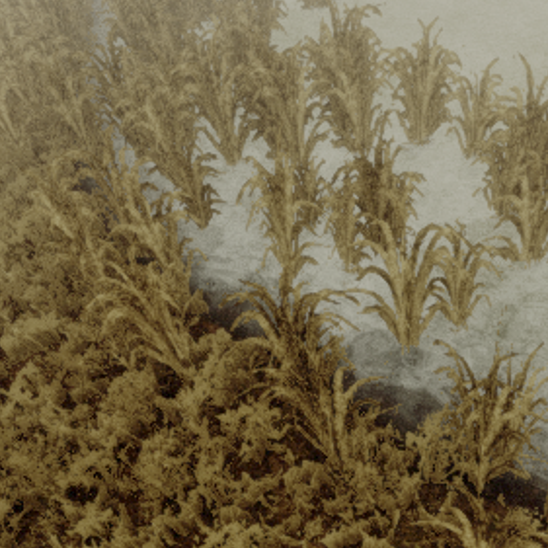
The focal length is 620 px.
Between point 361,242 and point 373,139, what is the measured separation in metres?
3.56

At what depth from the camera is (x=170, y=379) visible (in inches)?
258

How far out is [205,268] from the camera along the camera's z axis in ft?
25.7

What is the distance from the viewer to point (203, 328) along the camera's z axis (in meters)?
7.01

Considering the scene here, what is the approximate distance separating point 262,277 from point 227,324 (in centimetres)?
81

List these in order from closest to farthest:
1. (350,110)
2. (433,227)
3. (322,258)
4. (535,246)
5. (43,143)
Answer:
(433,227) < (535,246) < (322,258) < (350,110) < (43,143)

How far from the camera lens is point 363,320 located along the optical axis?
6746 mm

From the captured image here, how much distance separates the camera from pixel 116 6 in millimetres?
10575

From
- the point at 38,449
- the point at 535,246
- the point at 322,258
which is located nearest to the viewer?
the point at 38,449

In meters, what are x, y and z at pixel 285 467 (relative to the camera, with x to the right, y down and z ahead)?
(0.13, 1.75, 5.58)

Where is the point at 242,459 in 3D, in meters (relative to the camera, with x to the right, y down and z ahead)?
(-0.25, 1.63, 5.44)

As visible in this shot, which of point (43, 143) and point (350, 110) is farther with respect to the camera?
point (43, 143)

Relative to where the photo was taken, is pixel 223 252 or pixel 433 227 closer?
pixel 433 227

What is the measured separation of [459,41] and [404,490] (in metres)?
9.11

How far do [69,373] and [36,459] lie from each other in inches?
56.9

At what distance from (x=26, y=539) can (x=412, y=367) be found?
3902 mm

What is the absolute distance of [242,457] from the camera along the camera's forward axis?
5768 millimetres

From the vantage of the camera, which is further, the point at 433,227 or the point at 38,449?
the point at 38,449

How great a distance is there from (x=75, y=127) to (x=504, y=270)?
6220 millimetres

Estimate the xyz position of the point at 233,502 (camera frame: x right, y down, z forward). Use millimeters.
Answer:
(-335, 2017, 5483)

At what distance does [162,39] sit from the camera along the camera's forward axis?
10485 millimetres

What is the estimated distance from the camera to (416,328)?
19.7 feet

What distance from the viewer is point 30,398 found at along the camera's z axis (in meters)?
6.91
